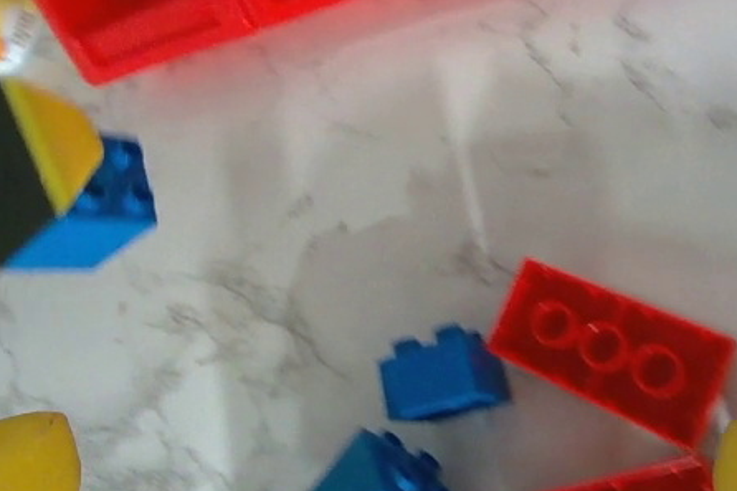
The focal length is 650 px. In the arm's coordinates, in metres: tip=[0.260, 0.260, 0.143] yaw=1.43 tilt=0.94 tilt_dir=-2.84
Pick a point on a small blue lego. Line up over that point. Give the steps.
Small blue lego: at (442, 374)
Where the gripper would land: (613, 459)
Gap right in the image: about -0.041 m
Gap up in the image: about 0.024 m
Image right, in the arm's axes = (cos(yaw), sin(yaw)) = (cos(1.43), sin(1.43)) = (0.140, 0.990)
Image up, in the arm's axes = (-sin(yaw), cos(yaw)) = (-0.990, 0.140)
Move = gap right * image right + gap up * image up = -0.041 * (0.140, 0.990) + 0.024 * (-0.990, 0.140) = (-0.030, -0.037) m
Goal = tip + move = (0.260, 0.260) + (-0.030, -0.037) = (0.230, 0.223) m
Length of the move = sqrt((-0.030)^2 + (-0.037)^2) = 0.048 m
Lined up to begin with (within 0.02 m)? 0.048 >= 0.02, so no
